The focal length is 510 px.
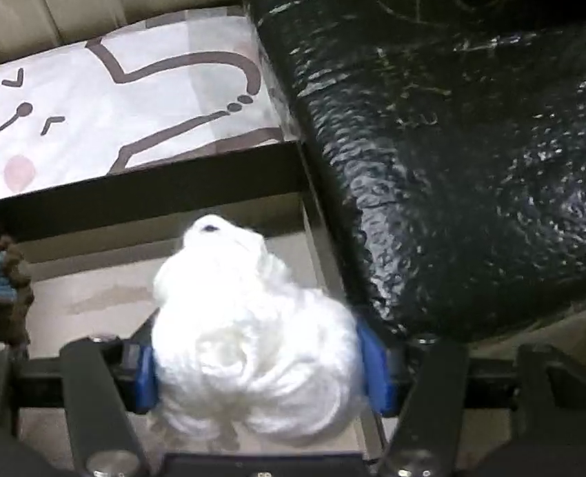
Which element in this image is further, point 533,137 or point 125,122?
point 125,122

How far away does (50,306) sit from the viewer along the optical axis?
295 mm

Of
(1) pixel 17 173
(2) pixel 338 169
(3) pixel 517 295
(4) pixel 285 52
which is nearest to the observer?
(3) pixel 517 295

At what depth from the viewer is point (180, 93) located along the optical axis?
39.2cm

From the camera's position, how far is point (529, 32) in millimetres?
278

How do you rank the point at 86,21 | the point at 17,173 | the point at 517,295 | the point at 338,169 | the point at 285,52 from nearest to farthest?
the point at 517,295 < the point at 338,169 < the point at 285,52 < the point at 17,173 < the point at 86,21

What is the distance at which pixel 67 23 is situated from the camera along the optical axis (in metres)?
0.422

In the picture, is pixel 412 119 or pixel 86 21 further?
pixel 86 21

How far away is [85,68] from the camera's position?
16.26 inches

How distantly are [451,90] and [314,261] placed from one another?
12.7 cm

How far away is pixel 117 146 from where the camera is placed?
367mm

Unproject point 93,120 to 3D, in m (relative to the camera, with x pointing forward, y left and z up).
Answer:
(0.385, 0.161, 0.093)

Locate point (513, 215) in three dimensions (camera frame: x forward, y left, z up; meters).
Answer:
(0.231, -0.106, 0.009)

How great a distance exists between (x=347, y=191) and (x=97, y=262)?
16.5cm

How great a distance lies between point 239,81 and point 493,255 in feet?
0.841

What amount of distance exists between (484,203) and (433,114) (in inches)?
2.22

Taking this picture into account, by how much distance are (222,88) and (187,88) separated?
0.095 feet

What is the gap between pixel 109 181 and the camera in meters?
0.272

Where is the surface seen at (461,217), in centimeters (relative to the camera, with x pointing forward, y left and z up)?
(23.4, -8.0, 0.9)

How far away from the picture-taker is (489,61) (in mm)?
270

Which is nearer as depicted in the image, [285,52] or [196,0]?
[285,52]

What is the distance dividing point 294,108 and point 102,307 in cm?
16.5

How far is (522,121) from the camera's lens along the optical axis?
0.819 feet
